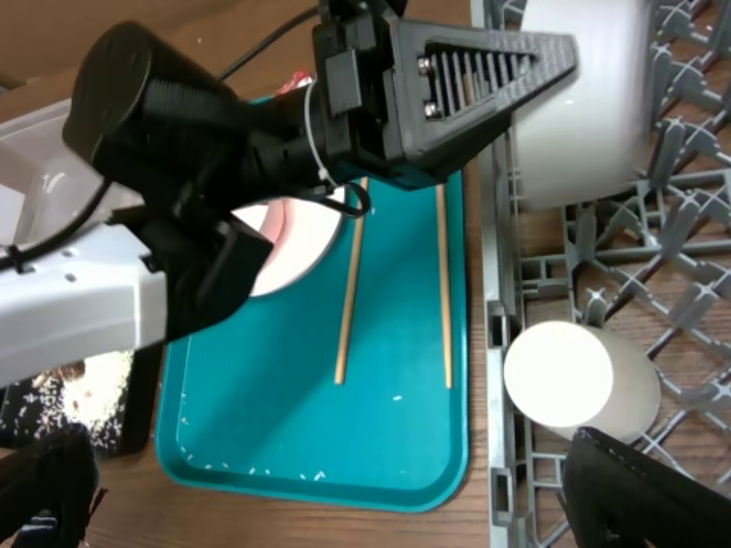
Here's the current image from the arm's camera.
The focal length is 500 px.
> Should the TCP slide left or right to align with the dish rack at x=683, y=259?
right
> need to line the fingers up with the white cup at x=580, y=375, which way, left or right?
right
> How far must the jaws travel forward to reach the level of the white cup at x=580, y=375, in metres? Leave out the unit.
0.140
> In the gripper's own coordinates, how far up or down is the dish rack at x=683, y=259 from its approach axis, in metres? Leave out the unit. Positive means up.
-0.059
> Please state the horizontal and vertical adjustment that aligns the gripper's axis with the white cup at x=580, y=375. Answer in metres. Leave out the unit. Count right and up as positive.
0.131, -0.085
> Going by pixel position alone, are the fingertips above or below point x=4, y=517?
above
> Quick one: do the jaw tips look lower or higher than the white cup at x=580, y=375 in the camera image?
lower
